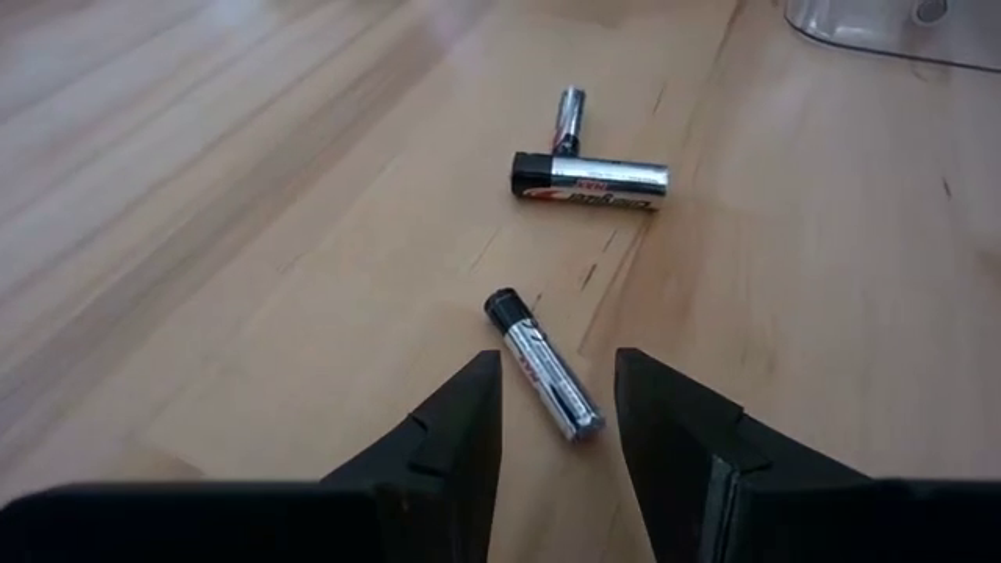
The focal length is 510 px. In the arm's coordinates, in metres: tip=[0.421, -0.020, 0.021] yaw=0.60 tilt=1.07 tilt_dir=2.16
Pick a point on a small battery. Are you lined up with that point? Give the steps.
Small battery: at (571, 100)
Going straight down, the gripper lands at: (546, 400)
Offset right in the image ≈ 0.015 m
Offset up in the image ≈ 0.121 m
Image right, in the arm's axes = (cos(yaw), sin(yaw)) = (cos(0.60), sin(0.60)) = (0.825, 0.565)
Image up, in the arm's axes = (-sin(yaw), cos(yaw)) = (-0.565, 0.825)
Move = offset right × image right + offset up × image up = 0.015 × (0.825, 0.565) + 0.121 × (-0.565, 0.825) = (-0.056, 0.108) m
New position = tip + move = (0.421, -0.020) + (-0.056, 0.108) = (0.365, 0.088) m
Length of the move = √((-0.056)² + 0.108²) = 0.122 m
Lined up (within 0.02 m)? 0.122 ≥ 0.02, so no
